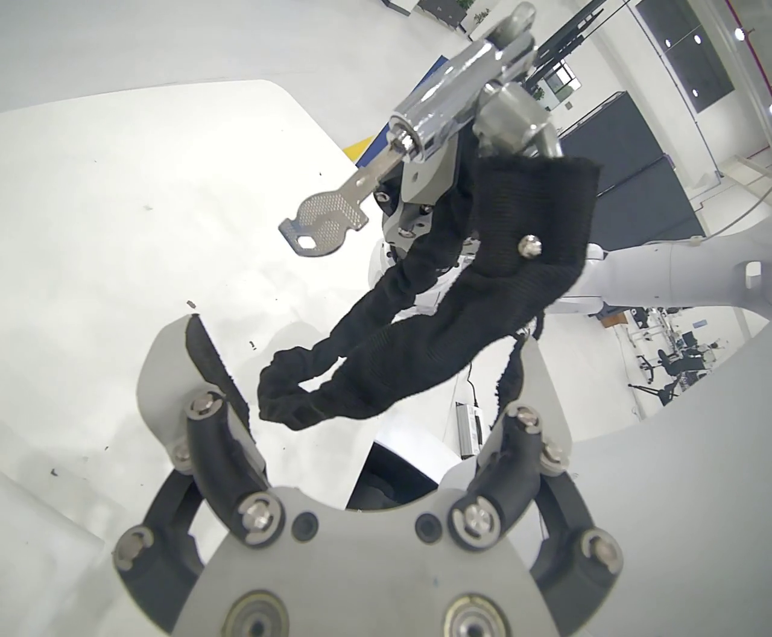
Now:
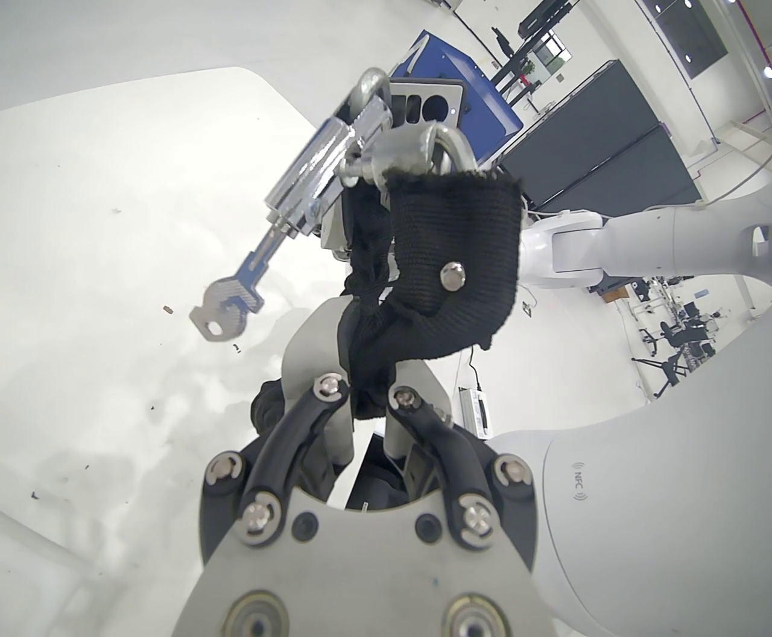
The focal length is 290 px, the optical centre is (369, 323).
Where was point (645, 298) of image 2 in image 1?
[644, 325]
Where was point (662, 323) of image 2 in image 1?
[660, 351]
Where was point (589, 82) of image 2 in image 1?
[597, 111]
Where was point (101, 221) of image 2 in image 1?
[133, 215]
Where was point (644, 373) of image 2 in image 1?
[640, 399]
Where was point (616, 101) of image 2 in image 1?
[622, 131]
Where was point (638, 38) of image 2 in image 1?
[647, 71]
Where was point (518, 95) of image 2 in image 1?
hidden
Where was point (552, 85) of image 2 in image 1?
[560, 112]
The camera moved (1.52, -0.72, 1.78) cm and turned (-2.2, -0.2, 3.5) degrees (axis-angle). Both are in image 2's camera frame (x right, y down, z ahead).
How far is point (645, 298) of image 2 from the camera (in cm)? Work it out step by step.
In image 1: (644, 325)
Lens distortion: too large to triangulate
Depth ≈ 475.9 cm
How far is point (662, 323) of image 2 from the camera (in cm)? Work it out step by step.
In image 1: (660, 351)
Lens distortion: too large to triangulate
Depth ≈ 445.4 cm
